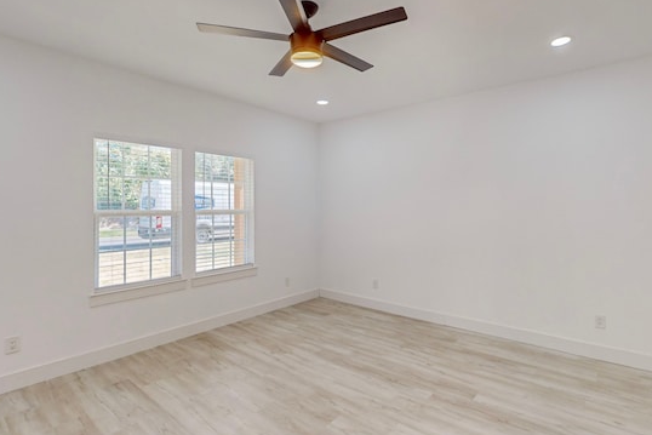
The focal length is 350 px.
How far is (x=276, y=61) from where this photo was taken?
3.09 metres

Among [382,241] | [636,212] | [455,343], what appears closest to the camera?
[636,212]

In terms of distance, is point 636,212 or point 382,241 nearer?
point 636,212

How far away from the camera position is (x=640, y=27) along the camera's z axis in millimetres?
2440

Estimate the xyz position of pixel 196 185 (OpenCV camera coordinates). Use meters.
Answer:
(-1.49, -0.37, 4.03)

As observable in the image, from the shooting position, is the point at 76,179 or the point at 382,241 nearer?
the point at 76,179

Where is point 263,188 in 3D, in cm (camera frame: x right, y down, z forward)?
(-84, -40, 470)

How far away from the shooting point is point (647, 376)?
9.48 feet

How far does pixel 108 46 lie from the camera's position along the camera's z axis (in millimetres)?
2854

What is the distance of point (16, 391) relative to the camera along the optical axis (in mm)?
2773

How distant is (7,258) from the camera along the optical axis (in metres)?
2.78

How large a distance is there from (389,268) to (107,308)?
10.6 ft

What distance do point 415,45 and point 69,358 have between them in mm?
3948

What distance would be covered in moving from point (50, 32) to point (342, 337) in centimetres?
376

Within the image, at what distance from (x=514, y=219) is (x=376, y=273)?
192 centimetres

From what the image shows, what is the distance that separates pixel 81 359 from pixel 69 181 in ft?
5.16

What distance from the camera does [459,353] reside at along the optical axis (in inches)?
134

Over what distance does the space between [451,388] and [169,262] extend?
304cm

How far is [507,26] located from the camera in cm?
245

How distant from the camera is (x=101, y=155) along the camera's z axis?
328 cm

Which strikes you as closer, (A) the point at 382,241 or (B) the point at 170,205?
(B) the point at 170,205

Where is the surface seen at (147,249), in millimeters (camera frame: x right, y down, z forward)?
(-1848, 322, 3636)

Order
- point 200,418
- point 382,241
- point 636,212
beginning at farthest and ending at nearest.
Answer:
point 382,241
point 636,212
point 200,418
